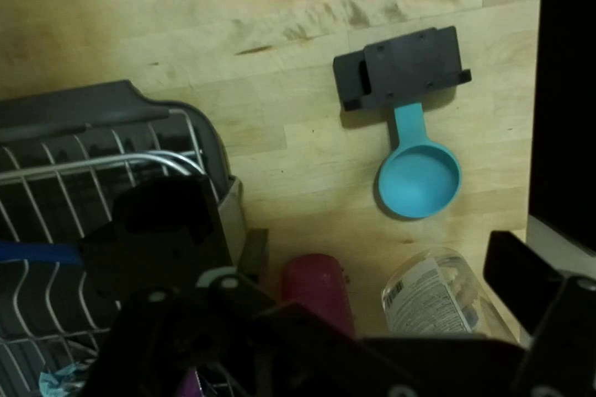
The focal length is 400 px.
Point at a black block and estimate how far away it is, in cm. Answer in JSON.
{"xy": [164, 236], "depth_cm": 23.5}
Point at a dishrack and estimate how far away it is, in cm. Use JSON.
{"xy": [54, 114], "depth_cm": 36.5}
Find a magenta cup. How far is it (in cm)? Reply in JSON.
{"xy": [315, 289], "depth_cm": 37.3}
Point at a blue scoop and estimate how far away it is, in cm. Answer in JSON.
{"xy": [419, 178], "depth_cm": 38.2}
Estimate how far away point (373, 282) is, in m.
0.438
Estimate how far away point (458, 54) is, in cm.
33.7
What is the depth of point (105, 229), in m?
0.279
